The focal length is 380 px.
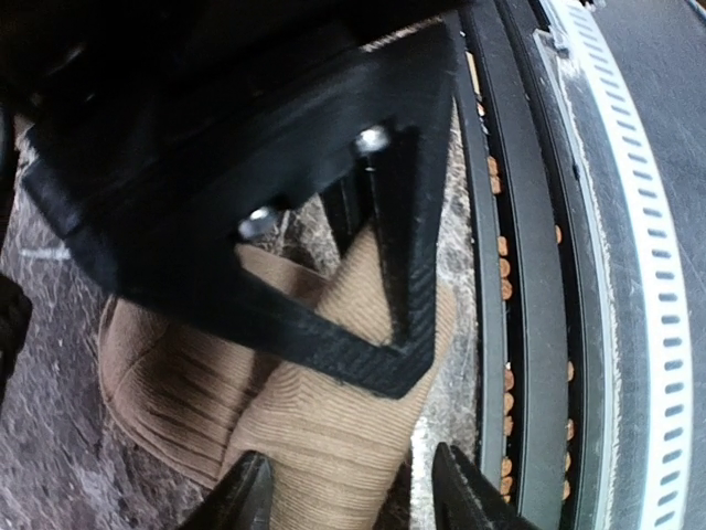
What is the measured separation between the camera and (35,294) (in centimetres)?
11.2

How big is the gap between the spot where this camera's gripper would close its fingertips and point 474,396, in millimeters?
51

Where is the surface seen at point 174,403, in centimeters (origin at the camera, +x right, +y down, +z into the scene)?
(-5.3, 4.3, 10.5)

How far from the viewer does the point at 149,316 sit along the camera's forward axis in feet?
0.359

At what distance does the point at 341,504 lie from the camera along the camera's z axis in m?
0.080

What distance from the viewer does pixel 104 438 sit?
102mm

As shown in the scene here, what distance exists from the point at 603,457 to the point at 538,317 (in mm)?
67

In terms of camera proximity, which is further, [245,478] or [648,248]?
[648,248]

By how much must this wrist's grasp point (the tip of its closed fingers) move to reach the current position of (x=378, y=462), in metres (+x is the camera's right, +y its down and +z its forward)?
(0.006, -0.006, -0.007)

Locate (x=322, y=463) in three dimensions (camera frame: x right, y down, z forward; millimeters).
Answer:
(-5, 46, 81)

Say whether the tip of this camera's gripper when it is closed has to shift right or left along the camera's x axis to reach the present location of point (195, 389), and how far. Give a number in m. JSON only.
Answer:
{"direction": "left", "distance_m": 0.048}

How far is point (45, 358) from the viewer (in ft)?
0.348

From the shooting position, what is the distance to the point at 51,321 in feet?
0.361

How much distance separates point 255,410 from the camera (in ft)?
0.295

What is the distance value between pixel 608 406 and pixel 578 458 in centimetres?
2.4

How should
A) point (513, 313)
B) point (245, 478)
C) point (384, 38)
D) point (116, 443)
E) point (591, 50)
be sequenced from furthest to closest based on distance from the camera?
point (591, 50), point (513, 313), point (116, 443), point (245, 478), point (384, 38)

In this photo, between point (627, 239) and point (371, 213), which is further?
point (627, 239)

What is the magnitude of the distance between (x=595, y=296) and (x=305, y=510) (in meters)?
0.135

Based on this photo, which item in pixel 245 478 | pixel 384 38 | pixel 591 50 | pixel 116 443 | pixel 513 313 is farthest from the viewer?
pixel 591 50

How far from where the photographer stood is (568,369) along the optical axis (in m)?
0.125

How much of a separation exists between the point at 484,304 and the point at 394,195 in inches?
2.98

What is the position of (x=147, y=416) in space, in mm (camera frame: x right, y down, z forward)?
(-62, 48, 103)

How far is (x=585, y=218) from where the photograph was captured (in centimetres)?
14.3

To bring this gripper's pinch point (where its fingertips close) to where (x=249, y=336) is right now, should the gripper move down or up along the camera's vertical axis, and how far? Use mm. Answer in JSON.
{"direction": "up", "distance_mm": 44}

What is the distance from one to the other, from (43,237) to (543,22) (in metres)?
0.293

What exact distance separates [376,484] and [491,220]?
0.103 m
